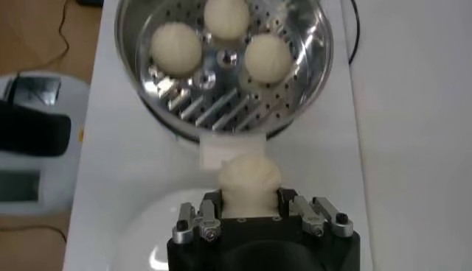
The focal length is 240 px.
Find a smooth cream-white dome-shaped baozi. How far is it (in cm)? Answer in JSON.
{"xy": [175, 43], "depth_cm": 34.2}
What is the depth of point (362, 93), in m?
0.573
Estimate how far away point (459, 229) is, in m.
0.530
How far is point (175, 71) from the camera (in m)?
0.364
